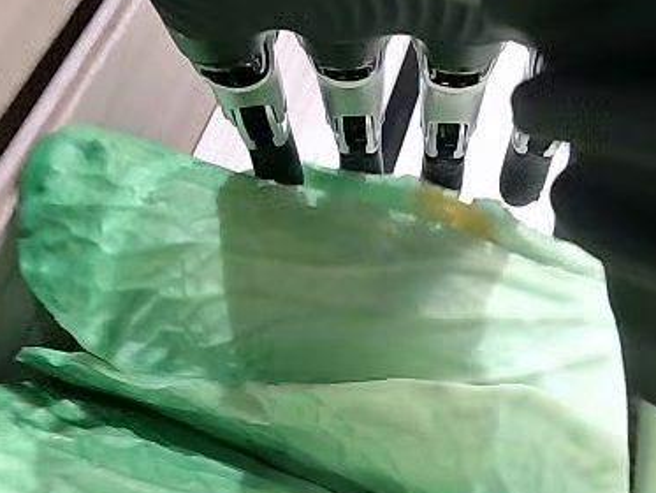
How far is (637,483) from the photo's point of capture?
68 millimetres

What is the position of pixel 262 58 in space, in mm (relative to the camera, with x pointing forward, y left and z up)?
(140, 14, 43)

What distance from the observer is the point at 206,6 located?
96mm

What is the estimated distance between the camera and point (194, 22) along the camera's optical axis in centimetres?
10.3

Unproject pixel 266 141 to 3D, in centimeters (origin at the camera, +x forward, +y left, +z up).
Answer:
(16.1, 1.6, 2.8)

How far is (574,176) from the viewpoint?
0.060 metres

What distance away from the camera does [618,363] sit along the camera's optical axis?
11.3 centimetres

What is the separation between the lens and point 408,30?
8.8 cm

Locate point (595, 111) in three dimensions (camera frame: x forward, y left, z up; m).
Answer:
(0.053, -0.026, 0.013)

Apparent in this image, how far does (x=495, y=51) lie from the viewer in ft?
0.456

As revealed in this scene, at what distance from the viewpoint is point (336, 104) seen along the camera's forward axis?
0.163 meters

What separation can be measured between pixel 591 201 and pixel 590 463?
70 millimetres

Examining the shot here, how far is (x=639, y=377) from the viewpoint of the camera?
0.199 ft
